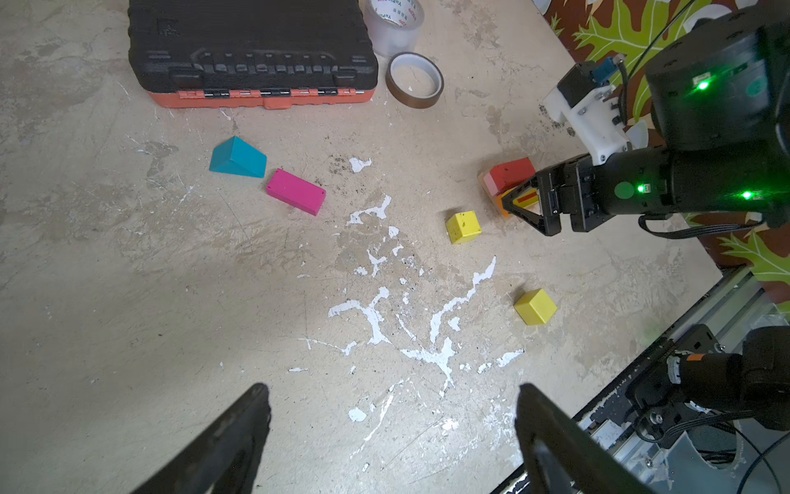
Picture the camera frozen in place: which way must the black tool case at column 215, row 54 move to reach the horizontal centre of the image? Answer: right
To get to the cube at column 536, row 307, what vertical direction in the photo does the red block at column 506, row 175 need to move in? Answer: down
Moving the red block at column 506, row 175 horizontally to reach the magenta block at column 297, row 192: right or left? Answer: left
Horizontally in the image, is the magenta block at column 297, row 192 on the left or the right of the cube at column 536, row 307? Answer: left
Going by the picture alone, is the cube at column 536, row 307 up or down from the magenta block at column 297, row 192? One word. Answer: down
